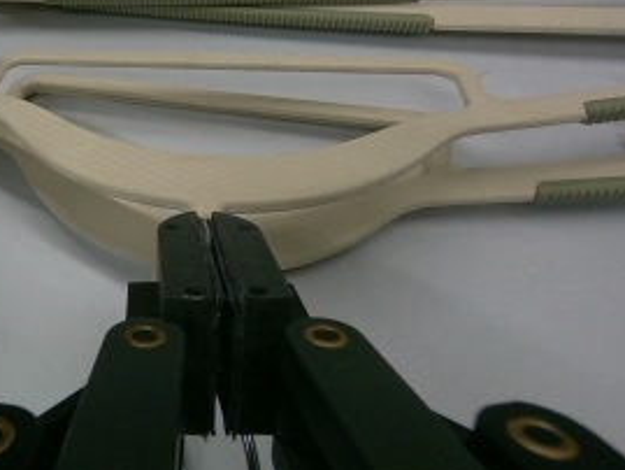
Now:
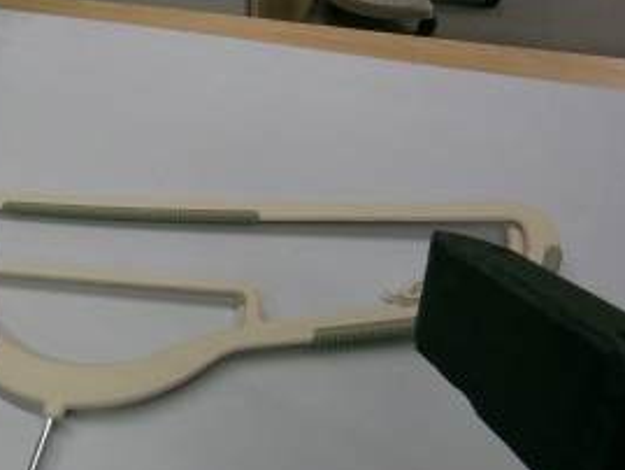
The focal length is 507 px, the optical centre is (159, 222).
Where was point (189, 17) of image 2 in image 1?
out of view
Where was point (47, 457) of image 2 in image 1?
hidden
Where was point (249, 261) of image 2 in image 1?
[421, 86]
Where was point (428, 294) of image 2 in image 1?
on the gripper
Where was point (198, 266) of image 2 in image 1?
[348, 90]
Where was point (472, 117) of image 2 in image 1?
out of view
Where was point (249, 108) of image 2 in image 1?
out of view
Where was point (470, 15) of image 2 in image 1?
out of view
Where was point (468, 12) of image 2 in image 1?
out of view
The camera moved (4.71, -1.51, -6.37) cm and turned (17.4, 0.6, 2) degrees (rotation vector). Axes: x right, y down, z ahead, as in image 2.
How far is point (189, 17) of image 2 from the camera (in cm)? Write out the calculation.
In image 1: out of view, so can't triangulate
Depth ≈ 54.5 cm
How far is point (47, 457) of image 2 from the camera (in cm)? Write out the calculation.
In image 1: hidden, so can't triangulate
Depth ≈ 19.3 cm
